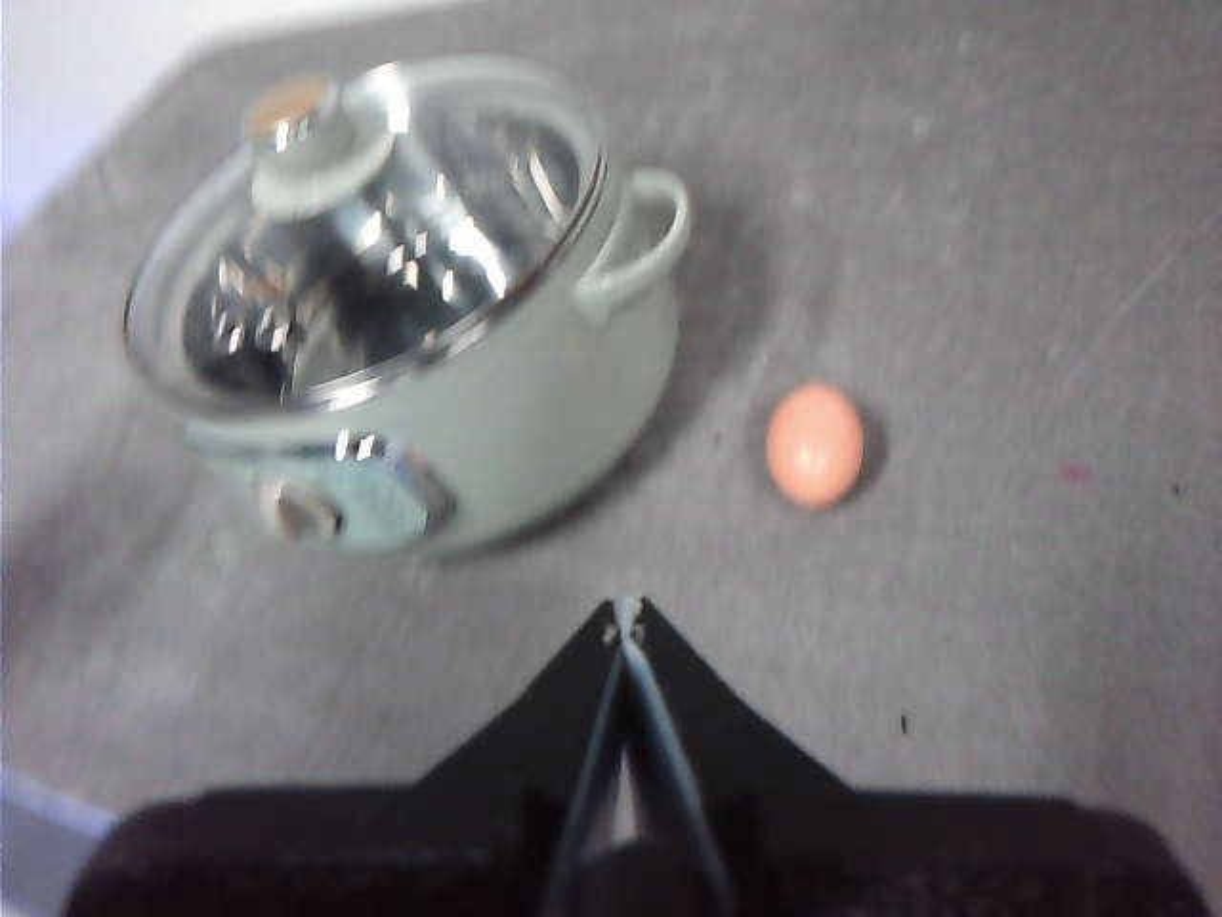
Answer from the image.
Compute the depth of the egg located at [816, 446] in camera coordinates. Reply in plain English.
The egg located at [816, 446] is at a depth of 37.2 cm.

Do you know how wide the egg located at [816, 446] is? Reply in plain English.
The real-world width of the egg located at [816, 446] is close to 4.3 cm.

